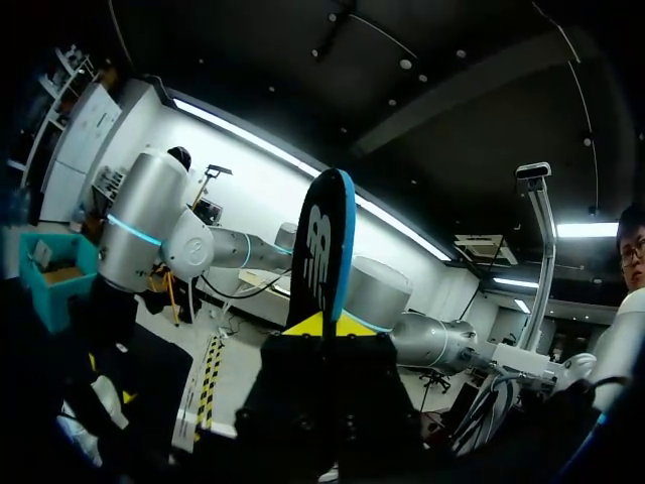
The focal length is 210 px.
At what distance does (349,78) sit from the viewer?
6.325ft

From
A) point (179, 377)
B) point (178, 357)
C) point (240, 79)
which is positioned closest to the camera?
point (179, 377)

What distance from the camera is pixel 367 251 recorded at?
3.594m

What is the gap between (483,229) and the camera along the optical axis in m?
2.856

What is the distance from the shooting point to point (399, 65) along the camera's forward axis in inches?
58.20

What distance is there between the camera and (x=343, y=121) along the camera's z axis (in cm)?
272.1

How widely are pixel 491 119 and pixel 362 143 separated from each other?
1.721 m

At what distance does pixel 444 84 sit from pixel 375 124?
3.699ft

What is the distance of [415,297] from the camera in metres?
4.019

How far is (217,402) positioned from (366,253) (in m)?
3.089

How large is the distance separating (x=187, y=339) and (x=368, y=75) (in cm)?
336.0

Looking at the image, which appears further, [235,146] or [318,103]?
[235,146]

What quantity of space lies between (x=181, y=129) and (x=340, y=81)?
2563 mm

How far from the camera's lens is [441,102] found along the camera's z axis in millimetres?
1409

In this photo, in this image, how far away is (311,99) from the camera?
252.0 centimetres

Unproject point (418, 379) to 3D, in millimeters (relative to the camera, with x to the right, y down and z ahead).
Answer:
(1753, 2707, 3114)

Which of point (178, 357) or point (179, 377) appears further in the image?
point (178, 357)

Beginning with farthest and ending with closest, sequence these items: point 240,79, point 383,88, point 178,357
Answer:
point 240,79 > point 383,88 > point 178,357

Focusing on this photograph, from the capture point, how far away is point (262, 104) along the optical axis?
269.9cm

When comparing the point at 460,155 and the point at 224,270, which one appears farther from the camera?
the point at 224,270

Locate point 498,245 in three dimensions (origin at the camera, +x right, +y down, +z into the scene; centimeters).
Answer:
(276.5, 12.5, 260.5)

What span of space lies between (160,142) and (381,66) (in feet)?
10.992

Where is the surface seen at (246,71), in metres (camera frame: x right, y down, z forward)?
(-1.197, -2.479, 2.266)
